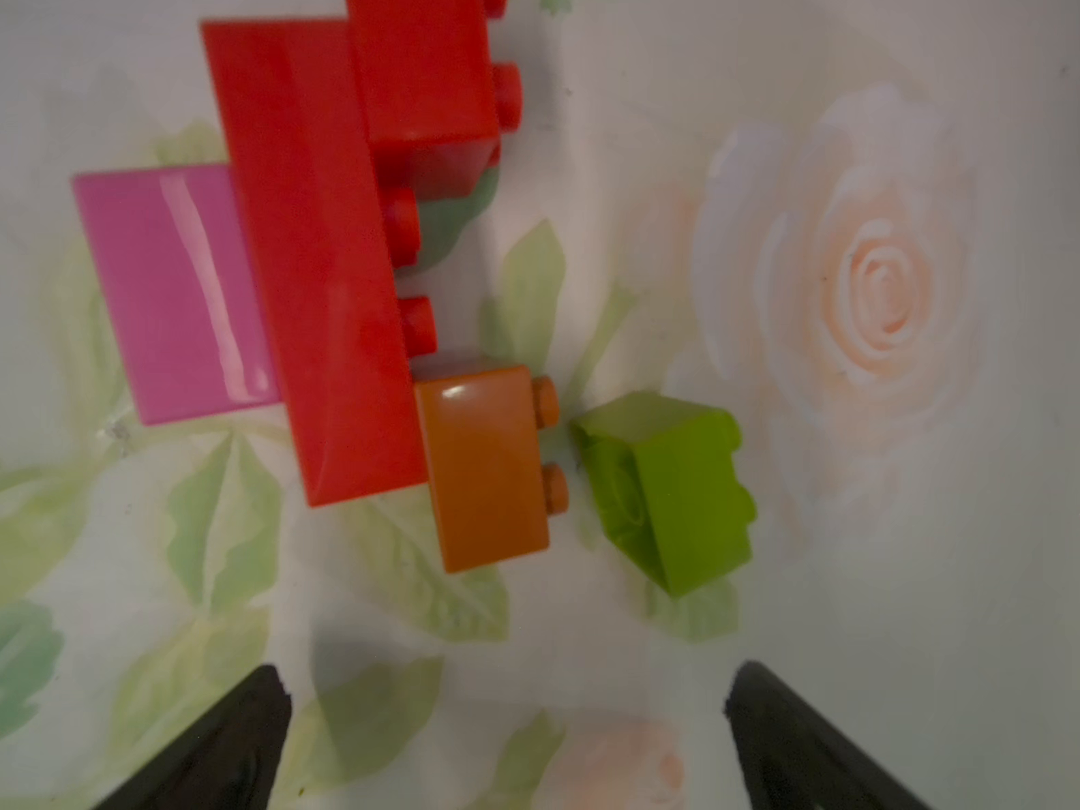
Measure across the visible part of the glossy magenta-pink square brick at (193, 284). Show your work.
Actual size: about 2.1 cm
Endpoints: (108, 305), (252, 271)
Size in pixels = sqrt((252 - 108)^2 + (305 - 271)^2) = 148 px
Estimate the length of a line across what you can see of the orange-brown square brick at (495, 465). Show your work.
Actual size: about 2.0 cm
Endpoints: (429, 476), (540, 459)
Size in pixels = sqrt((540 - 429)^2 + (476 - 459)^2) = 112 px
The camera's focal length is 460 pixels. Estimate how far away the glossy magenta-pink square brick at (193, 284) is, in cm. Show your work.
Depth = focal length * actual size / size in pixels = 460 * 2.1 / 148 = 6.5 cm
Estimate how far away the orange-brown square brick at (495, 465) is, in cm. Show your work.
Depth = focal length * actual size / size in pixels = 460 * 2.0 / 112 = 8.2 cm
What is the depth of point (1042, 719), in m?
0.181
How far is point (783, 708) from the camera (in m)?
0.078
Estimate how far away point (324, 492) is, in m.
0.076
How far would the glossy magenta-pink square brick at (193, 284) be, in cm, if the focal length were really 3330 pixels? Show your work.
Depth = focal length * actual size / size in pixels = 3330 * 2.1 / 148 = 47.2 cm
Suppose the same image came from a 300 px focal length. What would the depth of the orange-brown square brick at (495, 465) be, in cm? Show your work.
Depth = focal length * actual size / size in pixels = 300 * 2.0 / 112 = 5.4 cm
